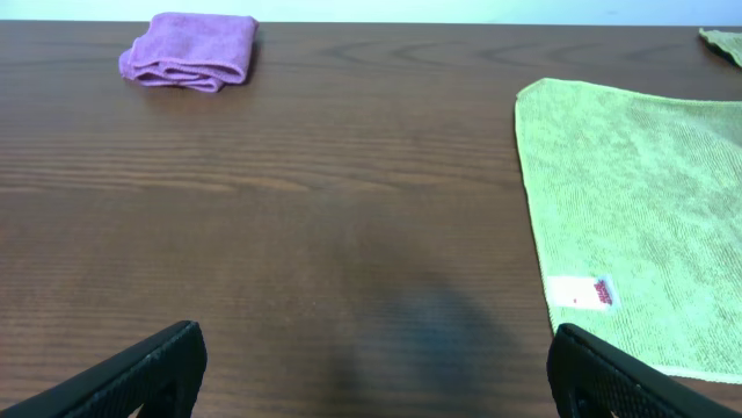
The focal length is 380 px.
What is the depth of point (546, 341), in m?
0.227
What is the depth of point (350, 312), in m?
0.238
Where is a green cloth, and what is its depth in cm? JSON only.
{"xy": [632, 155], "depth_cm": 35.1}
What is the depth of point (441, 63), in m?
0.467
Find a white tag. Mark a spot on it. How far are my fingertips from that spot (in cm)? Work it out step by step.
Where the fingertips would meet: pixel (370, 343), depth ≈ 9.5 cm
White tag: pixel (573, 292), depth ≈ 25.0 cm
Forward = object depth - fingertip depth = 25.0 - 9.5 = 15.5 cm
Right of the fingertips ≈ 13.4 cm
Down from the fingertips ≈ 2.1 cm
Distance = √(forward² + right² + down²) = √(15.5² + 13.4² + 2.1²) = 20.6 cm
